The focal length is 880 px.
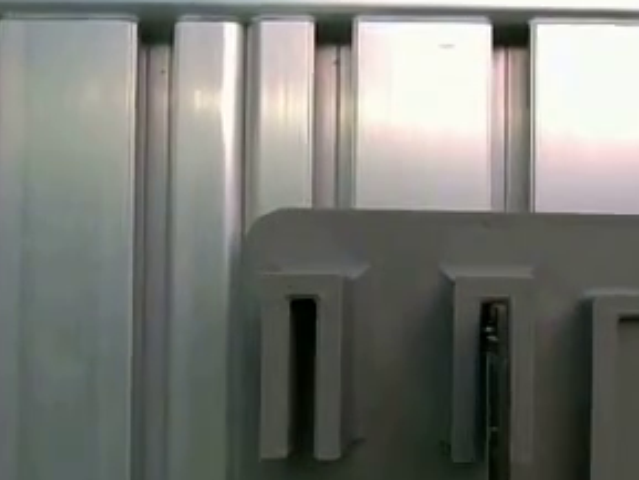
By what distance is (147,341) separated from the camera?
198 millimetres

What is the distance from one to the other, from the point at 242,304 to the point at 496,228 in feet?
0.19

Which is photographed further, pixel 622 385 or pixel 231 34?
pixel 231 34

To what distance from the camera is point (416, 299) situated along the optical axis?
0.608ft

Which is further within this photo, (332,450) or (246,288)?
(246,288)

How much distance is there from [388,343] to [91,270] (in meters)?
0.07

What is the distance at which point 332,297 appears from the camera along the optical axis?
0.539 ft

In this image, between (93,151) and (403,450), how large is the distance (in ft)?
0.31

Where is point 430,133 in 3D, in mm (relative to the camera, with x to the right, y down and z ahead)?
(25, -23, 193)

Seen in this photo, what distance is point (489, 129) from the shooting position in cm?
19.3

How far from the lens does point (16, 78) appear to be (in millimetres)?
205

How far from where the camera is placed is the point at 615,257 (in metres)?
0.18

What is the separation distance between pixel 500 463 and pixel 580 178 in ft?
0.23

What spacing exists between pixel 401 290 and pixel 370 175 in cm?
2.7

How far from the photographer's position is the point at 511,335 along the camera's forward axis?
0.527ft

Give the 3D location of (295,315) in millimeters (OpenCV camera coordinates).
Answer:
(-4, 14, 167)

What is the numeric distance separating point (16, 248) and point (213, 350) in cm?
4.9

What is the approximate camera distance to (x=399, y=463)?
18.3cm

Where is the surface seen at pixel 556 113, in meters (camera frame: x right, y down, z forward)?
(0.052, -0.028, 0.191)

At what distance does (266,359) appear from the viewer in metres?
0.17

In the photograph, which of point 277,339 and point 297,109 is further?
point 297,109
